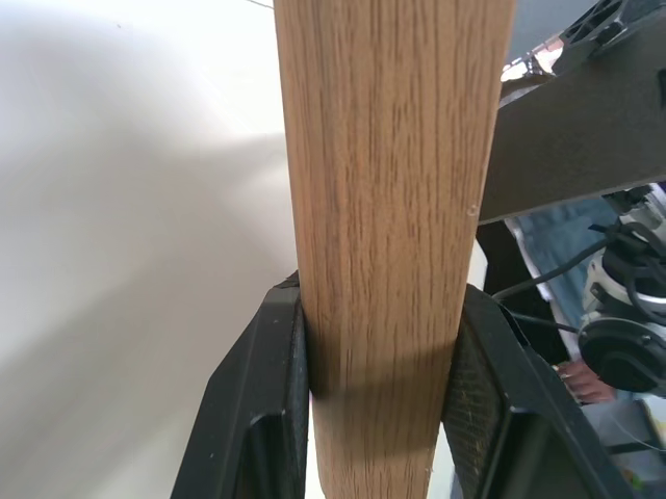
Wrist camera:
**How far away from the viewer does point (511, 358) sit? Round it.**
6 cm

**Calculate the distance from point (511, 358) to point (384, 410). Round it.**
3 cm

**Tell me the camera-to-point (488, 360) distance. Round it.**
6 cm

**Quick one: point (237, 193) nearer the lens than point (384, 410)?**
no

